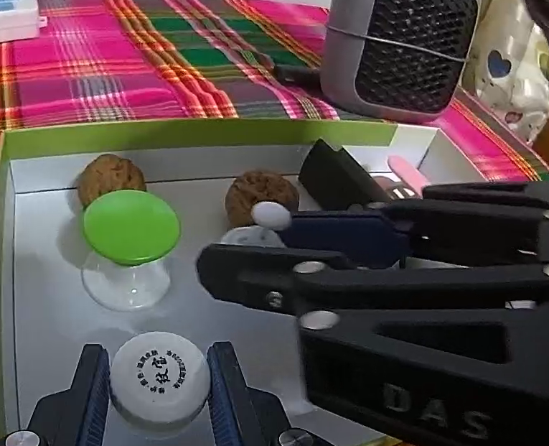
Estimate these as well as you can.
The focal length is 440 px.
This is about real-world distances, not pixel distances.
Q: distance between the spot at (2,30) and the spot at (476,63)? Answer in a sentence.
The straight-line distance between the spot at (2,30) and the spot at (476,63) is 73.0 cm.
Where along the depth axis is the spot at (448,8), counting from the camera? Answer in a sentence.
Measured from the camera, the spot at (448,8) is 26.6 cm away.
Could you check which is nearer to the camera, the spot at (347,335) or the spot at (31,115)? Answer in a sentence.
Of the spot at (347,335) and the spot at (31,115), the camera is closer to the spot at (347,335).
